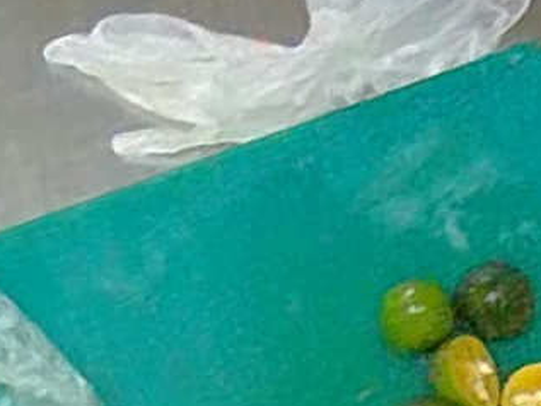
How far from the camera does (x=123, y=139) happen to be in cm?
45.9

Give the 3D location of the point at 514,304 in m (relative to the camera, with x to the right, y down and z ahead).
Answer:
(0.089, 0.037, 0.378)

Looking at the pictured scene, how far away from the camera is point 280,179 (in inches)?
16.93

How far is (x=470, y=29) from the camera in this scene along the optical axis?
459mm

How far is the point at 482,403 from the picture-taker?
1.217ft

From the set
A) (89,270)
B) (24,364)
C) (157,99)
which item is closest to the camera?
(24,364)

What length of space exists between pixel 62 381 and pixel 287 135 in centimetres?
14.2

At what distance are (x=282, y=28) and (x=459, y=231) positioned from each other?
0.475 feet

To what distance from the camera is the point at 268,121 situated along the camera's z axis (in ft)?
1.460

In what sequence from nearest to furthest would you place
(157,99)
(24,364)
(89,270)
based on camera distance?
(24,364)
(89,270)
(157,99)

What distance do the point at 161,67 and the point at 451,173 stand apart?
0.137 metres

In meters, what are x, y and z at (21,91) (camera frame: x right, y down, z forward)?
(-0.114, -0.051, 0.481)

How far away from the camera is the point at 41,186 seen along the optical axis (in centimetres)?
45.2

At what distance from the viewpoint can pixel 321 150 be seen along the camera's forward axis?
0.435 metres

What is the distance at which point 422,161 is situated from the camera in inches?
16.92

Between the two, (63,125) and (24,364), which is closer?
(24,364)

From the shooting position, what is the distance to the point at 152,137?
457 millimetres

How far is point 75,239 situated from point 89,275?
17 millimetres

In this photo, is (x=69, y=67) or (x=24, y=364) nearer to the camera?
(x=24, y=364)

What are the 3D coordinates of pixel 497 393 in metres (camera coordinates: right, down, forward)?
(0.082, 0.069, 0.377)

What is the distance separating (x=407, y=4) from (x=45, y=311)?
0.648 feet

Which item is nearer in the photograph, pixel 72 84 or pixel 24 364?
pixel 24 364

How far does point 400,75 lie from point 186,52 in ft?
0.313
